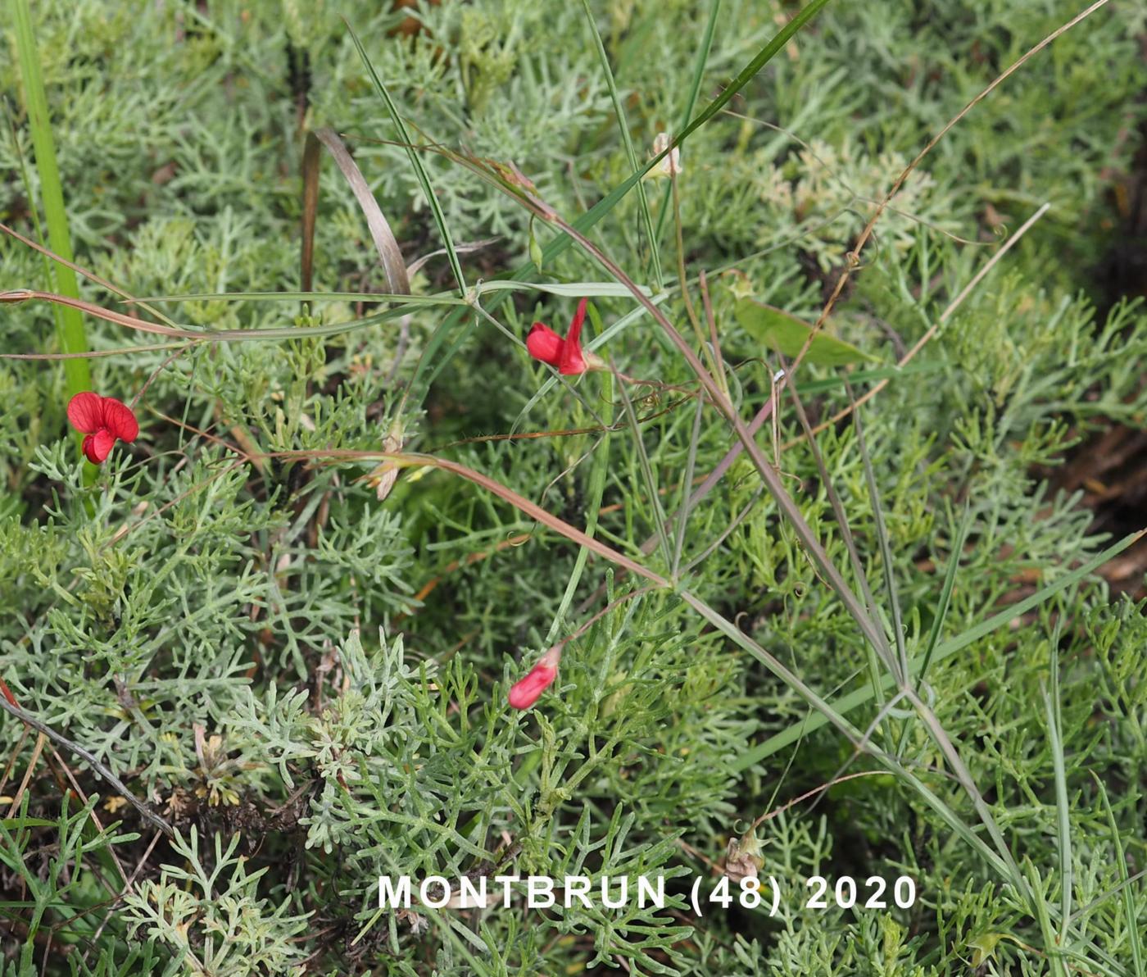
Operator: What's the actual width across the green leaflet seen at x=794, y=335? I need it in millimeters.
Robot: 7
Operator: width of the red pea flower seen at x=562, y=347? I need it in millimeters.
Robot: 11
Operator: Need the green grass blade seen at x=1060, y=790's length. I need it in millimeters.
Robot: 45
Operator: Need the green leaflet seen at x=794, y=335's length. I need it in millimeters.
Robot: 26
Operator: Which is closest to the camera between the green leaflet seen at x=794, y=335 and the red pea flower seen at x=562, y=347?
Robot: red pea flower
